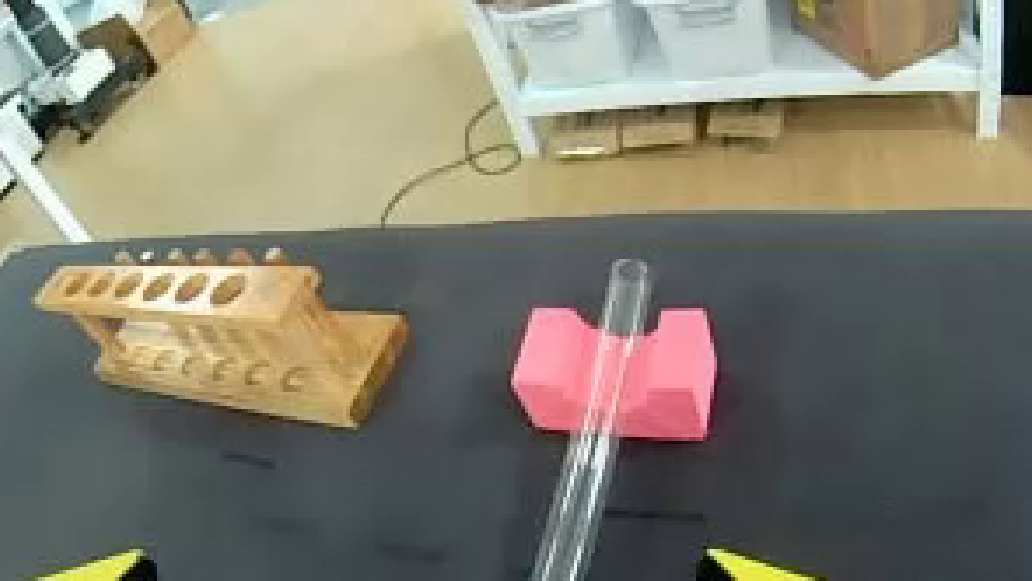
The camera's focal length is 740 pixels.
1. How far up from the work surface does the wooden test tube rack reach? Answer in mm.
85
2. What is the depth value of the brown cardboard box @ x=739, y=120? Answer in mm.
1565
